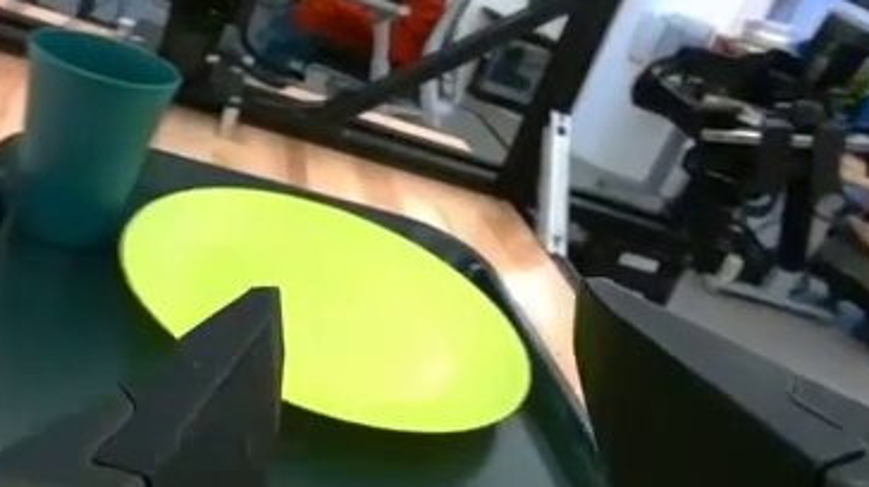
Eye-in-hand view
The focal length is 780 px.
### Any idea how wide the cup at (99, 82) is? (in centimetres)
~7 cm

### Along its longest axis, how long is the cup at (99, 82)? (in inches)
~5 in

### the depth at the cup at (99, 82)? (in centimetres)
~41 cm

